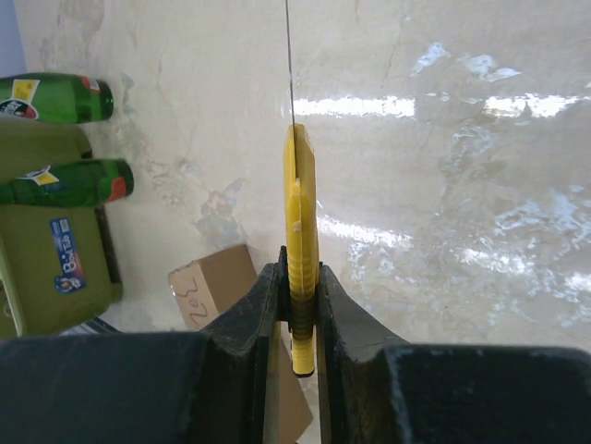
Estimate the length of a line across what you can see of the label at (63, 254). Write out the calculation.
Physical span ≈ 11.9 cm
Edges: (57, 218), (71, 292)
Apparent span = √((71 − 57)² + (292 − 218)²) = 75 px
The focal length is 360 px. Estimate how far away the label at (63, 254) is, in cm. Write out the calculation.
Distance from the camera = focal length × physical span / apparent span = 360 × 11.9 / 75 = 57.1 cm
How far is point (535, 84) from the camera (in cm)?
23.9
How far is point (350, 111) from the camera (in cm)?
32.1
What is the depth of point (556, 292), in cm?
25.9
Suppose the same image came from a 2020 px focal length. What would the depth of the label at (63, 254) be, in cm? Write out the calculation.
Distance from the camera = focal length × physical span / apparent span = 2020 × 11.9 / 75 = 320.5 cm
